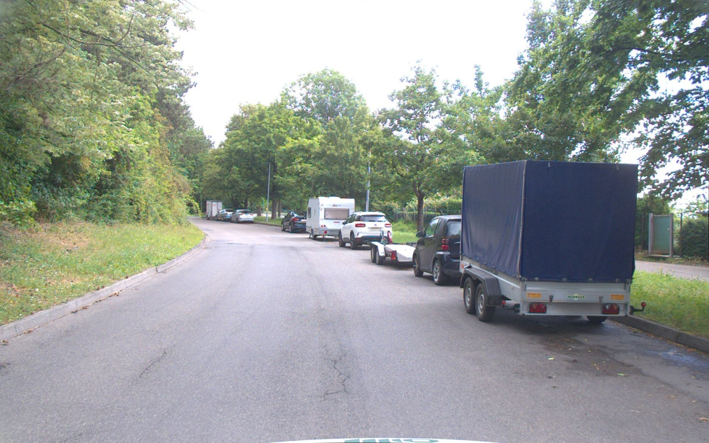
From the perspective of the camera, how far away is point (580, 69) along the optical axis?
384 inches

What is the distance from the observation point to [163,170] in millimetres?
27891

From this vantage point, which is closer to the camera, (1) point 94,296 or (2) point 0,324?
(2) point 0,324

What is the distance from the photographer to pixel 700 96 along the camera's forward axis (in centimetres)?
994

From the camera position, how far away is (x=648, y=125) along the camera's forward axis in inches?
409

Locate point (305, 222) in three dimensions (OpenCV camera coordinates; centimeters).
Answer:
(-418, 34, 4521)

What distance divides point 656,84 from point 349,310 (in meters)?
6.74

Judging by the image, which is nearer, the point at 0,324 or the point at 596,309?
the point at 0,324

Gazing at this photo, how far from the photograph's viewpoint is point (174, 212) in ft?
114

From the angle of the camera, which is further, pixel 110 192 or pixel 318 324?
pixel 110 192

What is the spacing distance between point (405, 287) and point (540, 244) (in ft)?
17.9

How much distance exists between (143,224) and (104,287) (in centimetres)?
1480

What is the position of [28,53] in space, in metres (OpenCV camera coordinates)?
(-4.39, -2.08, 7.90)

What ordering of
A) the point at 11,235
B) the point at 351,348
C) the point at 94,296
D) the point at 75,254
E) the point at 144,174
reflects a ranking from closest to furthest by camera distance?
1. the point at 351,348
2. the point at 94,296
3. the point at 11,235
4. the point at 75,254
5. the point at 144,174

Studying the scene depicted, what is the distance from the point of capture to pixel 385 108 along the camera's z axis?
28.7 m

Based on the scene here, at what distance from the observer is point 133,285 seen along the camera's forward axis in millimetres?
12858

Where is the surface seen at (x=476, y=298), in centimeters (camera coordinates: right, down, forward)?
(187, 123, 960)

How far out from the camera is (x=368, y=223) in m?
26.7

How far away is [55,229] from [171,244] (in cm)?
635

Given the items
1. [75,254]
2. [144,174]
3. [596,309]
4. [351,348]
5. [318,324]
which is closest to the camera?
[351,348]

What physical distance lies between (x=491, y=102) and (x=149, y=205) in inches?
589

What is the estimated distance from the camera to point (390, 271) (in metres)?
16.8

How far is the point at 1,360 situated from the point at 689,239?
24118 mm
